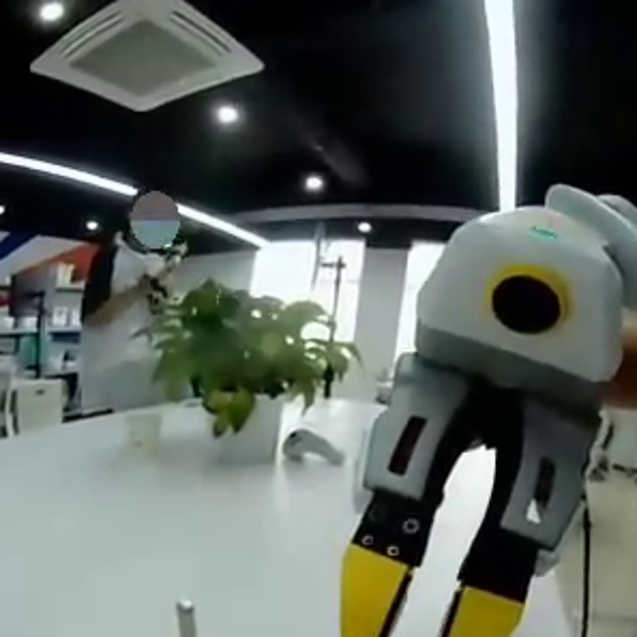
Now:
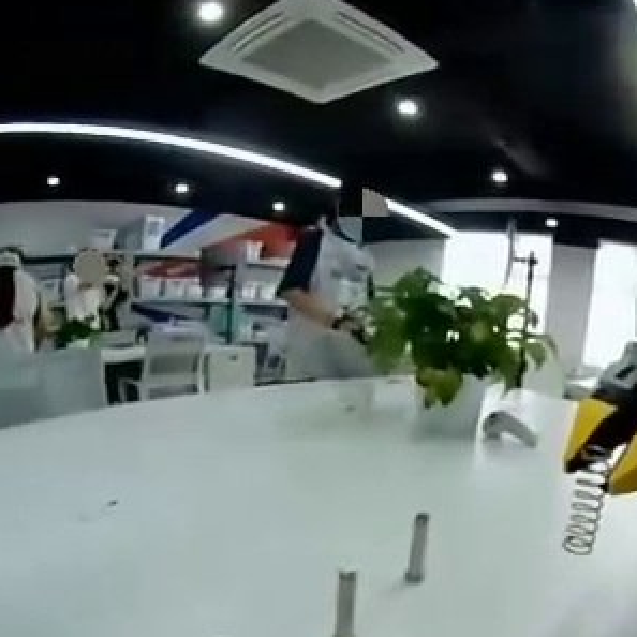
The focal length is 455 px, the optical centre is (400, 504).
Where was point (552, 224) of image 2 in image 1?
[365, 228]
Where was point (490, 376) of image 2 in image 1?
[286, 393]
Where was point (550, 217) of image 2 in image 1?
[364, 222]
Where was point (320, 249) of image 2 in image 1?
[115, 268]
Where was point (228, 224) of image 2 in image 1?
[41, 246]
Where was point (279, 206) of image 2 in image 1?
[93, 225]
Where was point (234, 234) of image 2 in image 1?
[47, 258]
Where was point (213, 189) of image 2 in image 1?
[28, 209]
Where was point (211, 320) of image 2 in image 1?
[21, 353]
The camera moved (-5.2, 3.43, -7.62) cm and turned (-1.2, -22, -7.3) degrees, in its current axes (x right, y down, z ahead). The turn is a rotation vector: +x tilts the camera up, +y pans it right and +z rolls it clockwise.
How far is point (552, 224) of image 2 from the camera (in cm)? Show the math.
Same point in image 1: (365, 228)
Lens distortion: too large to triangulate
Estimated depth ≈ 451.2 cm
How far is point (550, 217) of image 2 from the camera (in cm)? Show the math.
Same point in image 1: (364, 222)
Lens distortion: too large to triangulate
Estimated depth ≈ 446.7 cm
